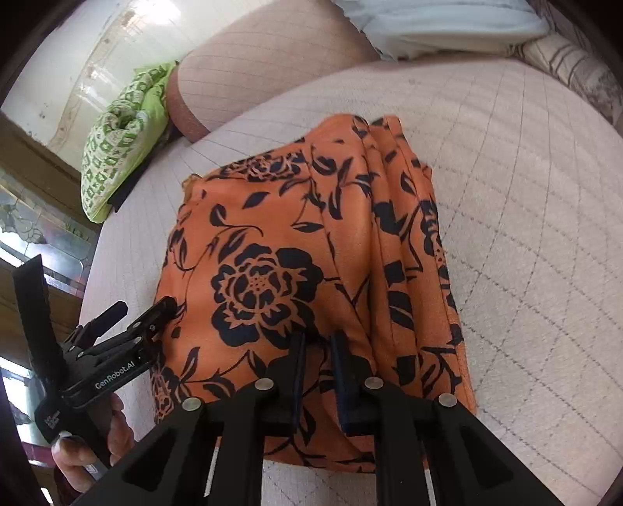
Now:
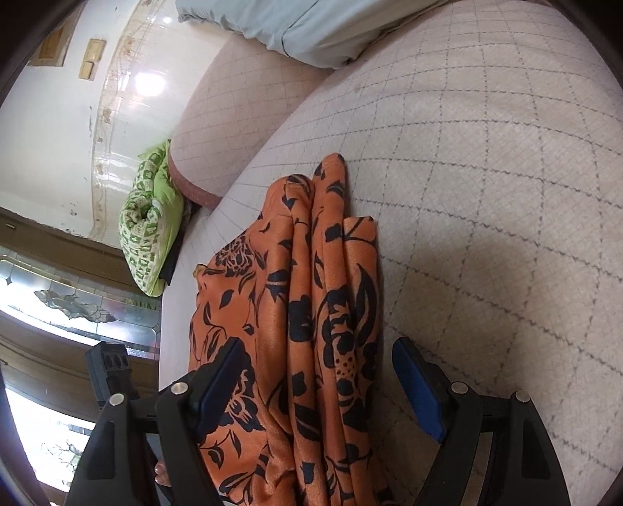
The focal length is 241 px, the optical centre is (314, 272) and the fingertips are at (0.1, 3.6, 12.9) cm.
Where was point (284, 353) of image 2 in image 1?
[370, 246]
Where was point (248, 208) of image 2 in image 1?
[262, 138]
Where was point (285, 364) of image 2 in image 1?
[371, 256]
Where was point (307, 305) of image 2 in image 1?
[392, 209]
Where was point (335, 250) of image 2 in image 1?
[420, 175]
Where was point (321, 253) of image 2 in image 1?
[408, 173]
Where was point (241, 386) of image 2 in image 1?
[291, 287]
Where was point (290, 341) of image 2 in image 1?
[382, 234]
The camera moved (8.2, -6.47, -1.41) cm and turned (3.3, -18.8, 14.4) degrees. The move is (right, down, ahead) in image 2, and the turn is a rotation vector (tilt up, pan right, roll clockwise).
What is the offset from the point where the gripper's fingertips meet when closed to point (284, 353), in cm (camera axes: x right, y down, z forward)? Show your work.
Same point in image 1: (370, 246)
Lens distortion: small
Without the rotation = (370, 246) rotated by (-3.3, 18.8, -14.4) degrees = (454, 232)
Disparity in x = 454 − 284 = 170 px
Pixels from centre = 454 − 314 = 140 px
Depth = (focal length × move right − pixels from centre × move ahead) / disparity = (241 × 8.2 − 140 × (-1.41)) / 170 = (1976.2 − (-197.4)) / 170 = 2173.6 / 170 = 12.8 cm
Right of the camera ≈ -1.7 cm
Down from the camera ≈ 4.5 cm
Offset = (right, down, depth) − fingertips = (-1.7, 4.5, 12.8) − (0.1, 3.6, 12.9) = (-1.8, 0.9, -0.1) cm
Is that point where the fingertips would close? yes
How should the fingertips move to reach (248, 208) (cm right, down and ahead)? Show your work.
Same point in image 1: (262, 138)
Lens distortion: too large to triangulate
Depth ≈ 33.9 cm
Right of the camera ≈ -9.9 cm
Down from the camera ≈ -9.6 cm
Offset = (right, down, depth) − fingertips = (-9.9, -9.6, 33.9) − (0.1, 3.6, 12.9) = (-10.0, -13.2, 21.0) cm
Is that point where the fingertips would close? no
